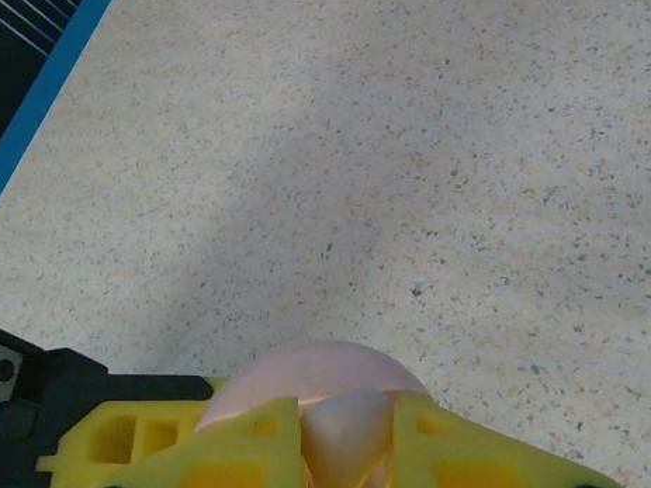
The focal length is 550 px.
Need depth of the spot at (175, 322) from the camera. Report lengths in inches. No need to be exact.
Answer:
The distance between the lens and the spot at (175, 322) is 15 in.
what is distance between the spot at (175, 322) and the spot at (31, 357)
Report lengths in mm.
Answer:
Measured in 3D, the distance from the spot at (175, 322) to the spot at (31, 357) is 212 mm.
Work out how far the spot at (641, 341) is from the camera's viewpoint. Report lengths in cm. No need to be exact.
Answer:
The estimated depth of the spot at (641, 341) from the camera is 23 cm.
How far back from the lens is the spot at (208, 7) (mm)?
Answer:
Seen from the camera, the spot at (208, 7) lies at a depth of 513 mm.
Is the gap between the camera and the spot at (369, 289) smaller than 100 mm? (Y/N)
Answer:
N
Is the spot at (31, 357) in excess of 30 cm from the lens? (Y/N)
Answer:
N
